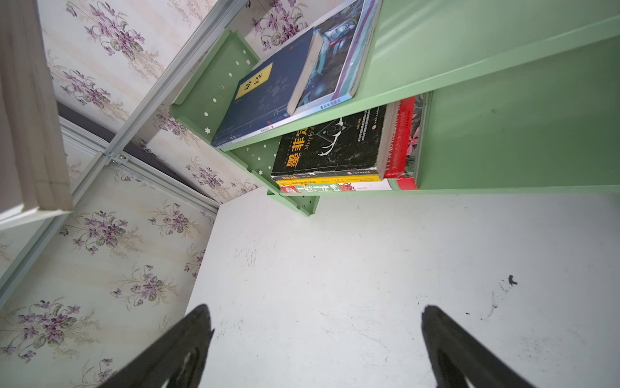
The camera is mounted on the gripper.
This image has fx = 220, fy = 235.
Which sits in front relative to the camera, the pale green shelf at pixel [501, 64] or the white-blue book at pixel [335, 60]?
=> pale green shelf
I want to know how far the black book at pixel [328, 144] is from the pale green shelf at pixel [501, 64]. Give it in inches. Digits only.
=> 8.9
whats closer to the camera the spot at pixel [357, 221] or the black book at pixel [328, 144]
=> black book at pixel [328, 144]
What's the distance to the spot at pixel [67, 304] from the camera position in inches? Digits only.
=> 21.8
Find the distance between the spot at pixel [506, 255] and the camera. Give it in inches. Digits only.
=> 11.7
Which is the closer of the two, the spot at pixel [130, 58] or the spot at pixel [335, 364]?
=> spot at pixel [335, 364]
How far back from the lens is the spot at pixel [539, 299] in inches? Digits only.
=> 10.3
